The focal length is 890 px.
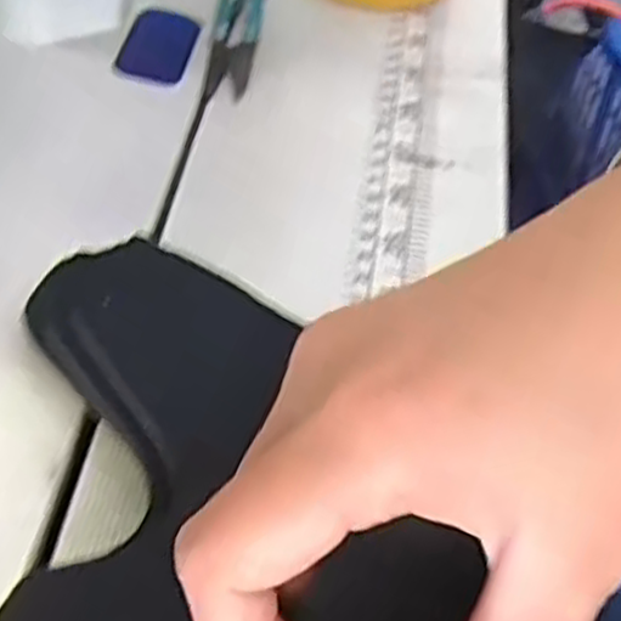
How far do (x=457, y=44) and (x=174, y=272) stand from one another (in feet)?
0.650

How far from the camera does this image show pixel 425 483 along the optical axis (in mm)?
151

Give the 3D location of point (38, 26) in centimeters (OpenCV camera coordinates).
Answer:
(-10.7, -11.2, 34.5)

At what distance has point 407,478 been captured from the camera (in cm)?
15.1

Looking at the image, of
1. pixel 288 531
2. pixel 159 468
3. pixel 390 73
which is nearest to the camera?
pixel 288 531

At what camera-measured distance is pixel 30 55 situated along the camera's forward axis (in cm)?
34.7

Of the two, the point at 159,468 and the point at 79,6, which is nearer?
the point at 159,468

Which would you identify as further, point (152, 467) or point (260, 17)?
point (260, 17)

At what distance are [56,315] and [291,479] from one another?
0.393 ft

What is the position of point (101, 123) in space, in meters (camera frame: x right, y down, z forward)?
(-0.080, -0.071, 0.337)

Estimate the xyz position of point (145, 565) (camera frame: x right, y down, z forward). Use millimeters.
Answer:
(-41, 63, 221)

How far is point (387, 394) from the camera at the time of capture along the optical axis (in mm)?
151

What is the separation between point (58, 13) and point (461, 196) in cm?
17.3

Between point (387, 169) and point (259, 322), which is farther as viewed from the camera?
point (387, 169)

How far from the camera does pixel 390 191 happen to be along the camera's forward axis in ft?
1.061

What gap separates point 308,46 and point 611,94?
1.532ft

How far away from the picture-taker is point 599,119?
80.2 cm

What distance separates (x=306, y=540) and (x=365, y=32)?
0.285 meters

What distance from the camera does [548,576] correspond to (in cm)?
16.1

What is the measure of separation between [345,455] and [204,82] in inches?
9.54

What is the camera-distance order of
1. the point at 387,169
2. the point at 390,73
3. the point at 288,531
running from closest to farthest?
the point at 288,531 → the point at 387,169 → the point at 390,73

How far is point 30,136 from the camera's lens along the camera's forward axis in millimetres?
332

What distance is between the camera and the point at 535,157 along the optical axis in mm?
886
